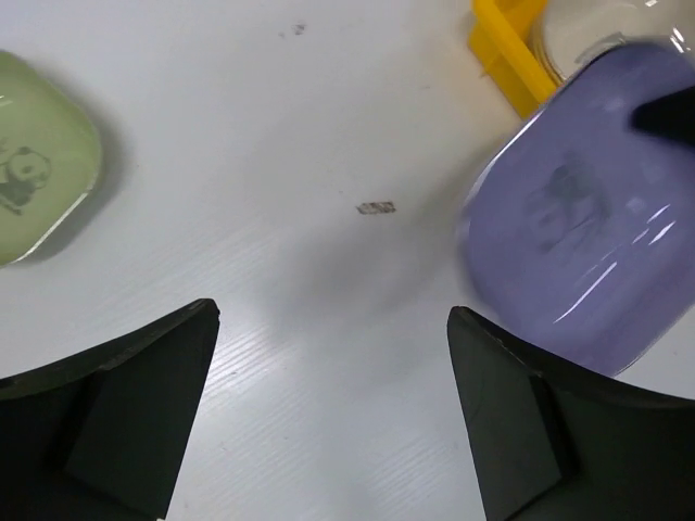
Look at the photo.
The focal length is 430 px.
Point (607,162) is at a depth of 21.3 cm.
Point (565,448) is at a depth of 6.8 cm.
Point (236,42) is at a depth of 35.4 cm.
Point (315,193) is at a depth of 35.1 cm.
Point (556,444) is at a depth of 7.1 cm.
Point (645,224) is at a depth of 21.9 cm.
